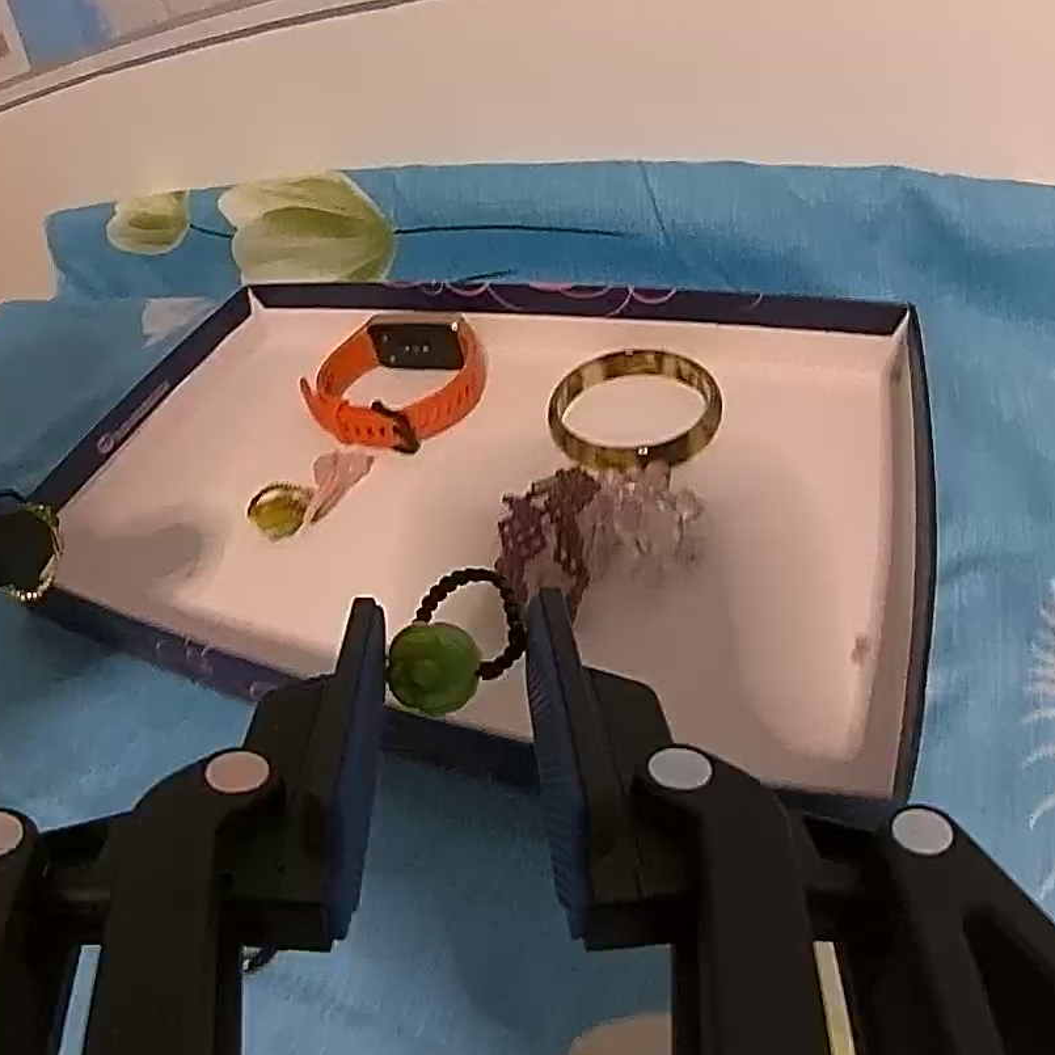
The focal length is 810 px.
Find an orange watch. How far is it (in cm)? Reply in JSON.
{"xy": [391, 341], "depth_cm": 33.1}
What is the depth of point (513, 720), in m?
0.200
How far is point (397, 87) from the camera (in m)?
0.396
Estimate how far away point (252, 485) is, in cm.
30.2
